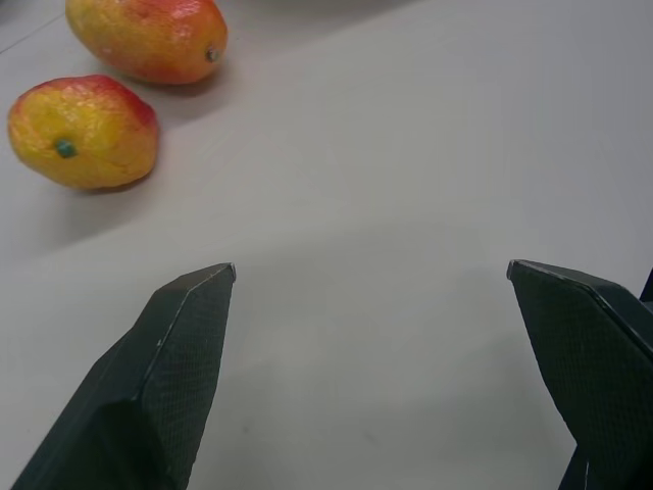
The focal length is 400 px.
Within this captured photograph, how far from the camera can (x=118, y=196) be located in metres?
0.195

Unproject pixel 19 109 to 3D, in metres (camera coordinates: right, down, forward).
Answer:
(-0.122, -0.055, 0.158)

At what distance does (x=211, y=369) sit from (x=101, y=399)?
0.088 ft

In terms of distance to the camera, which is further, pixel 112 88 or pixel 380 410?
pixel 112 88

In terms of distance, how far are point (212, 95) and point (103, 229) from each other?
3.63 inches

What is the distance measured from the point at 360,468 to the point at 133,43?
0.205 meters

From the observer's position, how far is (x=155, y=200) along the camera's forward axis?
0.622 ft

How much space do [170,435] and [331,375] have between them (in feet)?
0.219

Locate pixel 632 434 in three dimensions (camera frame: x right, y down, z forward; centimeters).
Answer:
(4.7, 2.9, 6.1)

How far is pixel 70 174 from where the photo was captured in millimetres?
169

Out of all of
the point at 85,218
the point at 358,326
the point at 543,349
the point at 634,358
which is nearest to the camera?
the point at 634,358

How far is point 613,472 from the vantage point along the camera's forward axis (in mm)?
64

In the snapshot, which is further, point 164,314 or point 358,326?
point 358,326

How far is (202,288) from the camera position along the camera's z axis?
81 mm

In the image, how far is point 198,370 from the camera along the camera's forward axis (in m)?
0.074

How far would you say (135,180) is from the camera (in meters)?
0.198

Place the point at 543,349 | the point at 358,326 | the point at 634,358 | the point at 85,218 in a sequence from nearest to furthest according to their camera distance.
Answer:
the point at 634,358
the point at 543,349
the point at 358,326
the point at 85,218

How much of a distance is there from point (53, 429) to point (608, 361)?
8.6 cm

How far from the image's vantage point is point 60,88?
0.523 ft

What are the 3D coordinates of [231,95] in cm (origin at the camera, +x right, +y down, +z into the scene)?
(-5.2, -8.3, 21.8)

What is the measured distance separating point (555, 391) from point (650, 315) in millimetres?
26

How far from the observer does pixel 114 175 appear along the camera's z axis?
0.175 meters

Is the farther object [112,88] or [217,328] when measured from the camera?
[112,88]
